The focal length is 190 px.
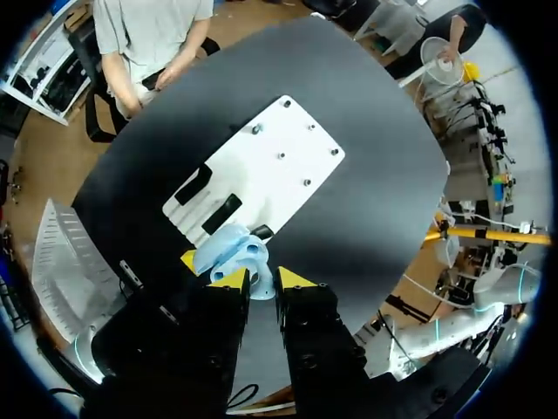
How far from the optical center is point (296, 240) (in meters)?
0.302

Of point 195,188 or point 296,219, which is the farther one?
point 296,219

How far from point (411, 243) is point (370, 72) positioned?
0.467m

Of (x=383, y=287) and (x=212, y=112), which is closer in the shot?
(x=212, y=112)

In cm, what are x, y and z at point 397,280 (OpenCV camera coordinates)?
(31.3, 18.8, 34.4)

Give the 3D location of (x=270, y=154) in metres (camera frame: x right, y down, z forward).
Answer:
(0.003, -0.080, 0.292)

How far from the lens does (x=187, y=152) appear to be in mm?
278

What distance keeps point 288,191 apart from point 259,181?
0.160 ft

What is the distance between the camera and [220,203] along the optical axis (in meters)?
0.277

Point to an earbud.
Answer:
[259,283]

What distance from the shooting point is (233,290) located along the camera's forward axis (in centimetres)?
8.6

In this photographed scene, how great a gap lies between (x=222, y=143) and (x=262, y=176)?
88mm

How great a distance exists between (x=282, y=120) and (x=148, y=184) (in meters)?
0.256

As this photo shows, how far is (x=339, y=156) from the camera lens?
31.3cm

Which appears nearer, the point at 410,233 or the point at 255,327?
the point at 255,327

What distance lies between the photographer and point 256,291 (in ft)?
0.365

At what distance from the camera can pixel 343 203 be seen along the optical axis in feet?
1.044

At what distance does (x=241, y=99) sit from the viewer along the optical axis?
295 mm
